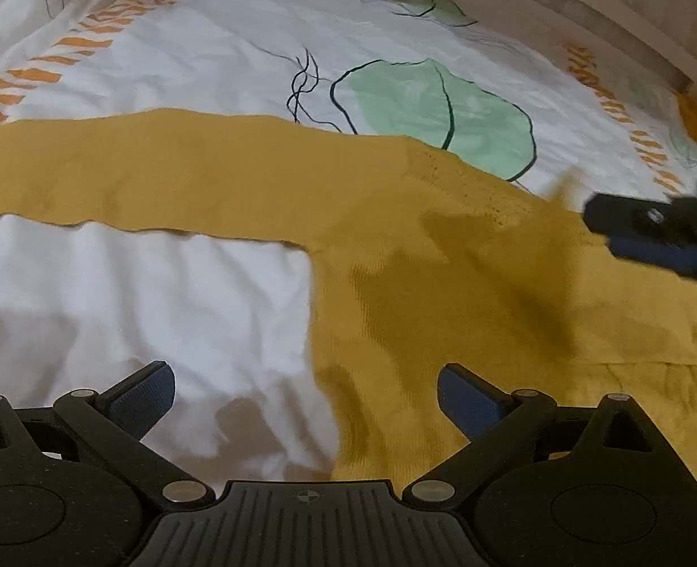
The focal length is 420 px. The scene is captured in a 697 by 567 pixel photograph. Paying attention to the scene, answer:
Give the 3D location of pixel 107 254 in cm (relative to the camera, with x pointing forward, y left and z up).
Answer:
(18.4, 11.9, 1.4)

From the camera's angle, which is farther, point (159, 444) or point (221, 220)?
point (221, 220)

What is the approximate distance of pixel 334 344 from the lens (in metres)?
0.192

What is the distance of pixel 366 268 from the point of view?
22.6cm

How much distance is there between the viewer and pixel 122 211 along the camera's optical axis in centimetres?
20.2

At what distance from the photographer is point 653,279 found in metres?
0.303

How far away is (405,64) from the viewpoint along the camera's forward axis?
46.3cm

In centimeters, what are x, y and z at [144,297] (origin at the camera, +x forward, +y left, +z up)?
(17.8, 9.3, -0.7)

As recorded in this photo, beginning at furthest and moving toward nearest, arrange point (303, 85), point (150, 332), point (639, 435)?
point (303, 85)
point (150, 332)
point (639, 435)

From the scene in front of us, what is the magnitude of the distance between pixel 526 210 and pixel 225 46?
0.330 meters

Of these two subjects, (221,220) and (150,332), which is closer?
(150,332)

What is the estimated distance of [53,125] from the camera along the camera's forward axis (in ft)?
0.755

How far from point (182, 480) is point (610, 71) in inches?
46.09

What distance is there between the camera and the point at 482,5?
79.4 centimetres

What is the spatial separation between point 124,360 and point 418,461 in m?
0.131

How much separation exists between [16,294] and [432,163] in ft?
0.979

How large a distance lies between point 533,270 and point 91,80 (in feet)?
1.266

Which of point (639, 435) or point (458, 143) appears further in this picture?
point (458, 143)

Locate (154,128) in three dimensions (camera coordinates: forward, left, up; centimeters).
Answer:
(25.1, 13.1, 10.6)

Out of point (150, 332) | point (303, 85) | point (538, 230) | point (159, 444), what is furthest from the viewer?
point (303, 85)

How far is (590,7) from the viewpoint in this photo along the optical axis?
0.813 meters

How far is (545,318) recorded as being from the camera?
241mm

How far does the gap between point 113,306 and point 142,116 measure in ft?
0.531
